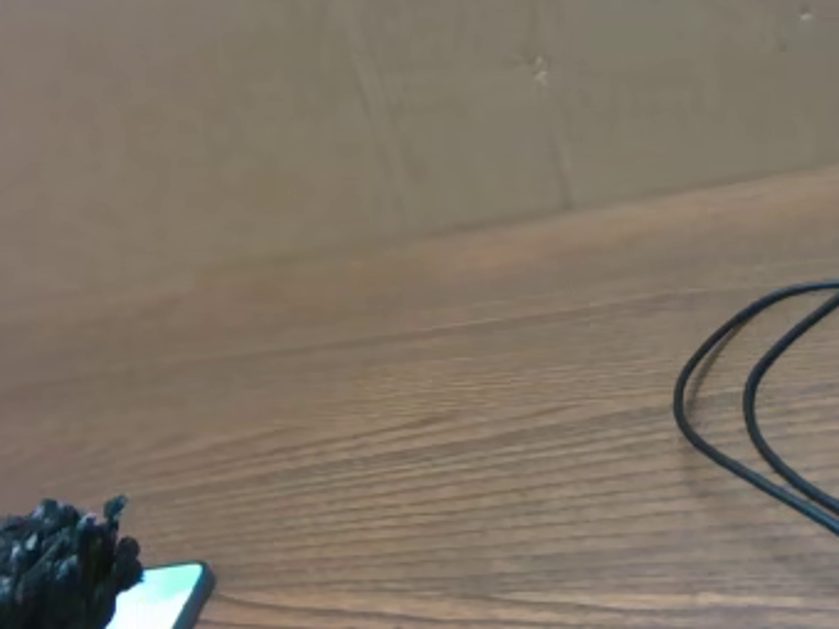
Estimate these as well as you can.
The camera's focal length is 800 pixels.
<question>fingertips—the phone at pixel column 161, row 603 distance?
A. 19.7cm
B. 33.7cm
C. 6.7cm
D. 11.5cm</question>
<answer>B</answer>
